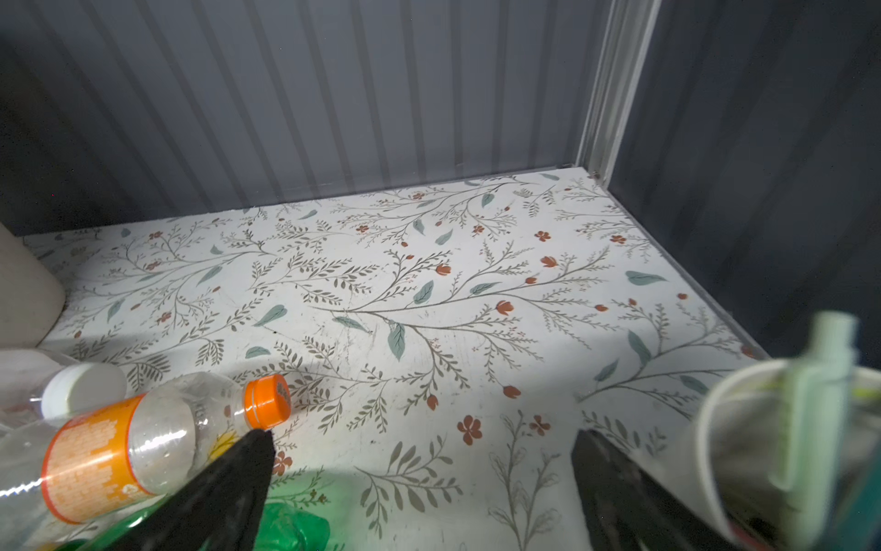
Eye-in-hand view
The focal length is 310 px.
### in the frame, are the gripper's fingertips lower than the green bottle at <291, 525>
No

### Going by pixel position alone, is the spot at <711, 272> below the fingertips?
No

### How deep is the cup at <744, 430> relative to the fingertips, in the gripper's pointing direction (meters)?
~0.023 m

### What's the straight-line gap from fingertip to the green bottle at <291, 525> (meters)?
~0.122 m

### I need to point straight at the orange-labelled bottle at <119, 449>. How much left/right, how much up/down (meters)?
0.180 m to the left, then 0.079 m down

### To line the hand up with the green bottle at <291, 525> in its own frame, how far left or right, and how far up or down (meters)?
0.072 m to the left, then 0.096 m down

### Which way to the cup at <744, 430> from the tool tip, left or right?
Right

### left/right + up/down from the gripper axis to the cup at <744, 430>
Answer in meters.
0.127 m to the right, then 0.022 m down

